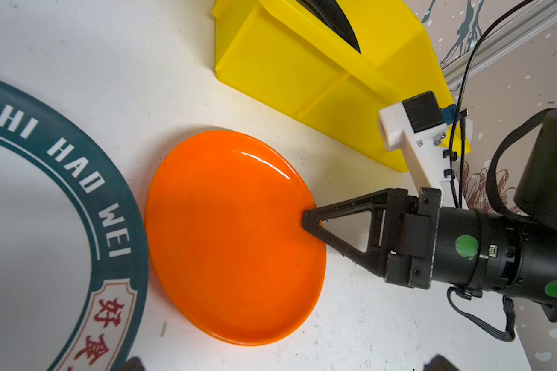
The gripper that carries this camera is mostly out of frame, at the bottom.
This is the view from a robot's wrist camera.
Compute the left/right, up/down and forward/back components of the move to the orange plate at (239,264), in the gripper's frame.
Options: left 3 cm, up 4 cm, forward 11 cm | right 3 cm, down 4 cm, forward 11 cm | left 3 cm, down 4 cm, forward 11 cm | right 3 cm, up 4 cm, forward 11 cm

left 3 cm, down 4 cm, forward 11 cm

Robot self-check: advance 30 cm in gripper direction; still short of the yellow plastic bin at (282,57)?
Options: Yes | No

No

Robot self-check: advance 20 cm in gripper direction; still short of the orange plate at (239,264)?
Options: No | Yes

No

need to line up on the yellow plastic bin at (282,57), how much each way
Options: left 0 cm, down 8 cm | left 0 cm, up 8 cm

left 0 cm, up 8 cm

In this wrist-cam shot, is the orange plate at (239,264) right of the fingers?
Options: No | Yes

No

